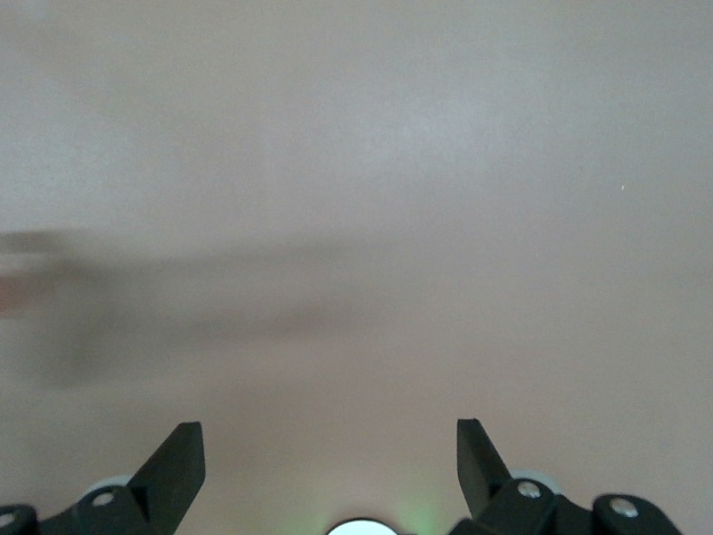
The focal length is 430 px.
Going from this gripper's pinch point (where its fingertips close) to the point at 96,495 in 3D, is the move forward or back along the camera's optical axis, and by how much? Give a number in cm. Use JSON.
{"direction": "back", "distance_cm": 5.9}

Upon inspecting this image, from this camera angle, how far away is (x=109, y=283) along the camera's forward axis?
2.112ft

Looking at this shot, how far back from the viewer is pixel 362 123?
58.6 cm

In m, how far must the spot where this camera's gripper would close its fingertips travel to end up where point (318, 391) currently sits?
0.53

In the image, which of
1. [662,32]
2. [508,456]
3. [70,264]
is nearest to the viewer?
[662,32]

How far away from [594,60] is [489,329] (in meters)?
0.39

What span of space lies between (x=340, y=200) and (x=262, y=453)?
42.5 centimetres

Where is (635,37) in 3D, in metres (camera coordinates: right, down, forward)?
(0.359, -0.301, 0.555)

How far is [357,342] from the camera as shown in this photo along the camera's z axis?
2.141 feet

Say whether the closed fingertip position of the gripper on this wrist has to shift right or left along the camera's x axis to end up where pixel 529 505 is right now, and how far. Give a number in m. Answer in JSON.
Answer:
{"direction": "right", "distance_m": 0.050}

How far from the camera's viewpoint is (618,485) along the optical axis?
69.1 centimetres

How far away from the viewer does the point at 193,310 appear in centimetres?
64.9

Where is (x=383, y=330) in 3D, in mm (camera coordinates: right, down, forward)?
(37, 92, 648)

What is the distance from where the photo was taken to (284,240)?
624mm

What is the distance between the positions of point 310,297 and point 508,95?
1.286ft

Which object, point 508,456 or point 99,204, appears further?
point 508,456

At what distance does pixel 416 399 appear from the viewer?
0.67m

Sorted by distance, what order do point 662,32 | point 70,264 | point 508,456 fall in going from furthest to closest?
point 508,456
point 70,264
point 662,32

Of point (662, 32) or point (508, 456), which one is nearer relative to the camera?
point (662, 32)

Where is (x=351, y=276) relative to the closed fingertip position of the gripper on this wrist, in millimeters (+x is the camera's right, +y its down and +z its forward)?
(-1, -48, 468)

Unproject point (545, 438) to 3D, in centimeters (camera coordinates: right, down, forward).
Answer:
(29.4, 26.8, 67.7)

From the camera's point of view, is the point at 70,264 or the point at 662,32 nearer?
the point at 662,32

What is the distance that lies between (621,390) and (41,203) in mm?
910

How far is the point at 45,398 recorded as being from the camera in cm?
68.3

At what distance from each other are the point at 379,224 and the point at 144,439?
0.51 meters

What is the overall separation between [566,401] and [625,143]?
0.39 metres

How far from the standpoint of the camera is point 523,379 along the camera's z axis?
658 mm
